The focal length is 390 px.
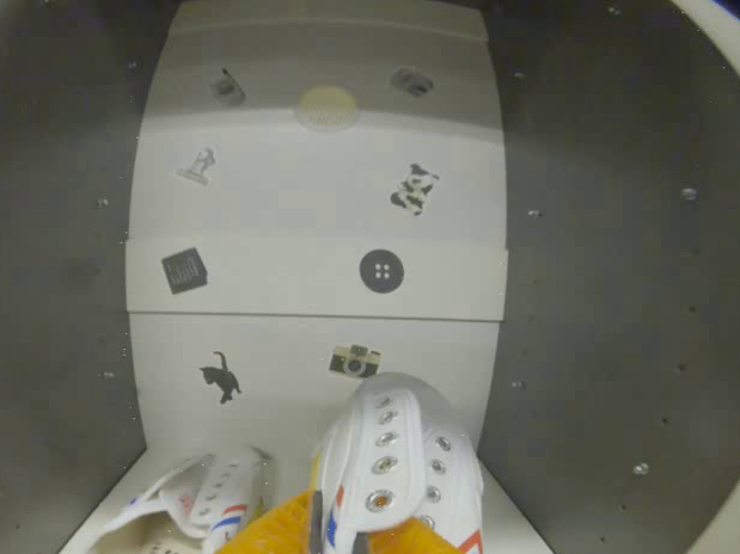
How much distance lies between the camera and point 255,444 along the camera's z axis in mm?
321

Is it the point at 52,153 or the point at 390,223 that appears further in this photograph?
the point at 390,223

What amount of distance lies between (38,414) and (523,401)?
36.4 cm

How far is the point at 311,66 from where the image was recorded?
1.112 ft

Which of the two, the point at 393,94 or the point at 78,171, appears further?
the point at 393,94

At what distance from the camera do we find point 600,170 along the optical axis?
8.71 inches

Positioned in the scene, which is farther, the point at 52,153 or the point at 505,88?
the point at 505,88

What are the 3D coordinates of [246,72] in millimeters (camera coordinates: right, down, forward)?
(-111, -243, 329)

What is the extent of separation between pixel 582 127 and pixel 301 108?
241 millimetres

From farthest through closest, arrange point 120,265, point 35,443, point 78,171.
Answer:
point 120,265 → point 78,171 → point 35,443

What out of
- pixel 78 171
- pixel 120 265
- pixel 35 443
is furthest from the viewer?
pixel 120 265

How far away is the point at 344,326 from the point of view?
1.109ft

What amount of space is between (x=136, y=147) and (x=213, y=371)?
25.8 centimetres

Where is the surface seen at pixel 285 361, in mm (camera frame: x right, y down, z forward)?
(-74, 83, 328)

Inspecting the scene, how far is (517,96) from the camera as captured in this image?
1.066 ft

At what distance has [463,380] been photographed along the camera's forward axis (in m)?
0.358

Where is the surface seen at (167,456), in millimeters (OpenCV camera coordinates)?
(-191, 188, 296)

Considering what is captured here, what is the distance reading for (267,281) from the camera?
32.7 centimetres

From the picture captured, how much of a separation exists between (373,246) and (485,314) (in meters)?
0.127

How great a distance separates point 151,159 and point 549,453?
1.454ft

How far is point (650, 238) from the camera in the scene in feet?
0.584

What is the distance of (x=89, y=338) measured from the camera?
23.4 centimetres

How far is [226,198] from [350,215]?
11.0cm
